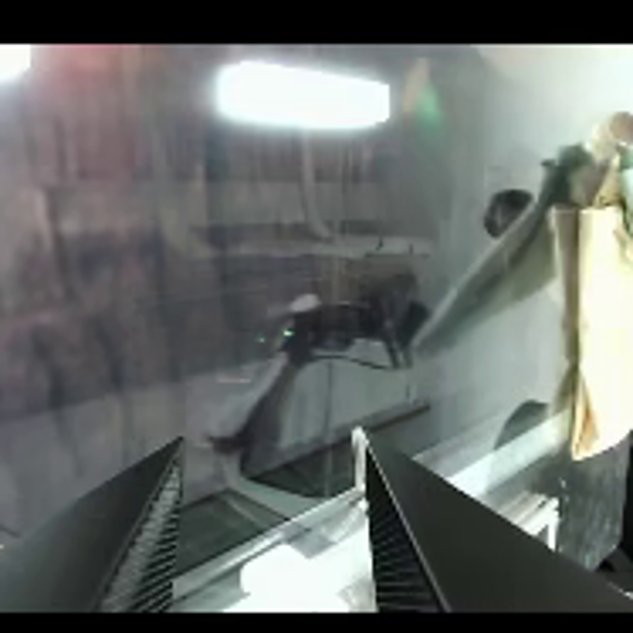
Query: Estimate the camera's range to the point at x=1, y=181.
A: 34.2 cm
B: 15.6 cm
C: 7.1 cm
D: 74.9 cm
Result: A: 34.2 cm
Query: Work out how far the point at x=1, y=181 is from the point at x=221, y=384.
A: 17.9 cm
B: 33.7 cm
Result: A: 17.9 cm
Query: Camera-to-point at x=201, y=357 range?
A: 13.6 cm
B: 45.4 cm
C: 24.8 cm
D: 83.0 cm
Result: B: 45.4 cm
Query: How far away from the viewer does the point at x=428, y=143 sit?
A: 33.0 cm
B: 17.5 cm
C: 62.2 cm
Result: C: 62.2 cm
